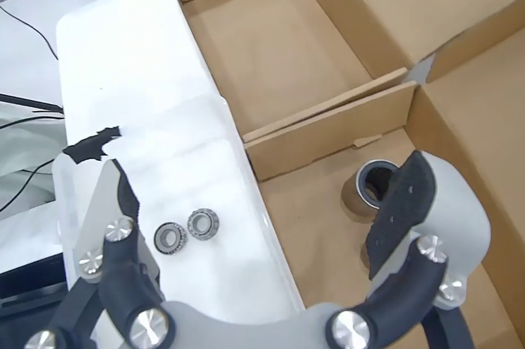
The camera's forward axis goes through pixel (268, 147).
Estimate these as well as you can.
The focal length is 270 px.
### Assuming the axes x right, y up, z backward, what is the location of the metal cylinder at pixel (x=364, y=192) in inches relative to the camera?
(3.9, -1.7, -10.0)

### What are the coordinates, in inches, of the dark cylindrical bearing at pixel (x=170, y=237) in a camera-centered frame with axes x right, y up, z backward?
(-4.5, -4.4, -13.1)

